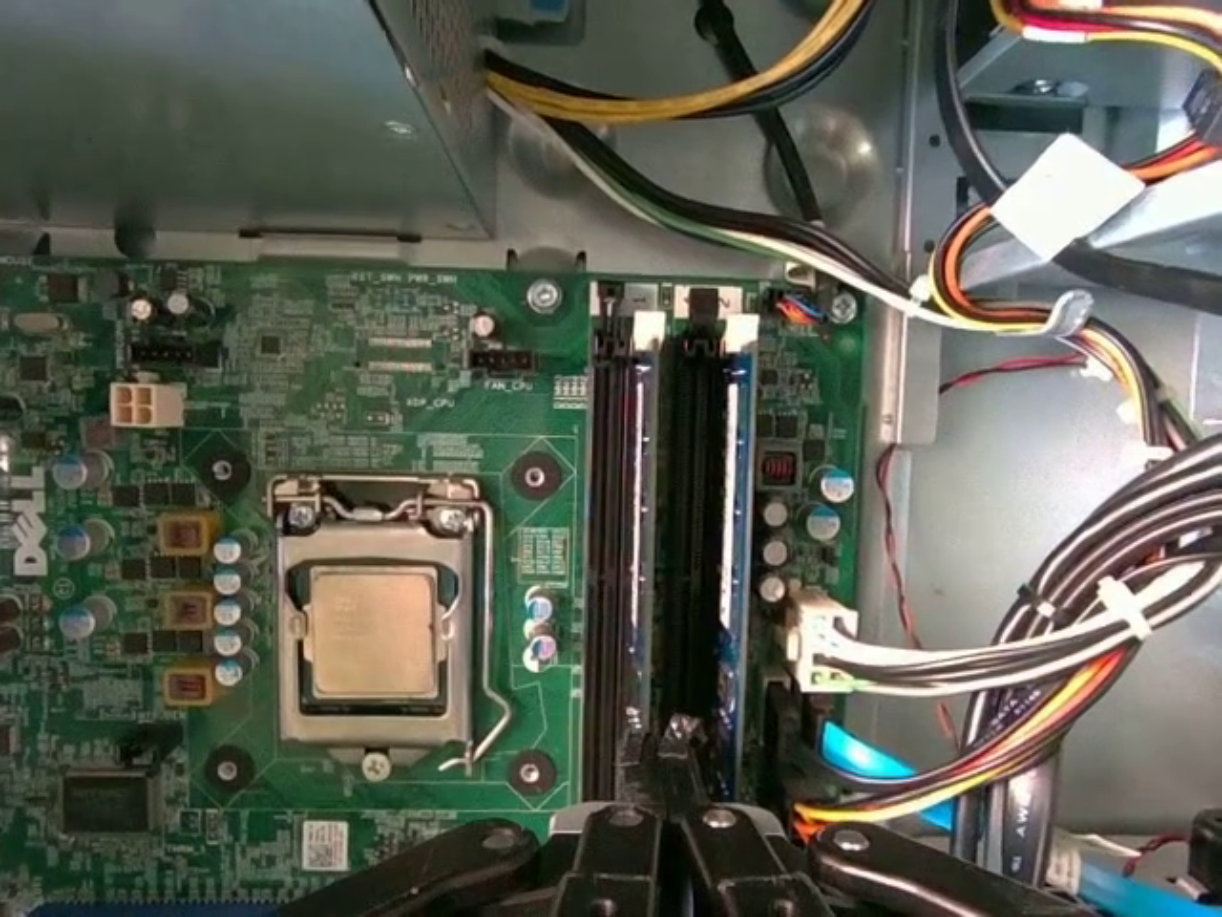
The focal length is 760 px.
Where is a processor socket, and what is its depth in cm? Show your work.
Pixel: (375, 633)
Edge pixels: (372, 568), (372, 700)
Size in the image = 700 - 568 = 132 px
True size ≈ 3.2 cm
Depth = focal length * true size / size in the image = 760 * 3.2 / 132 = 18.4 cm
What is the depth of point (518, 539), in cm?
18.7
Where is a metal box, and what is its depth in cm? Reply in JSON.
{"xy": [231, 113], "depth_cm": 10.9}
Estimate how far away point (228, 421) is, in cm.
18.2
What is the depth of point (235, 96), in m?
0.103
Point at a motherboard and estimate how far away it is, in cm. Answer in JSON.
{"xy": [172, 346], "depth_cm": 17.9}
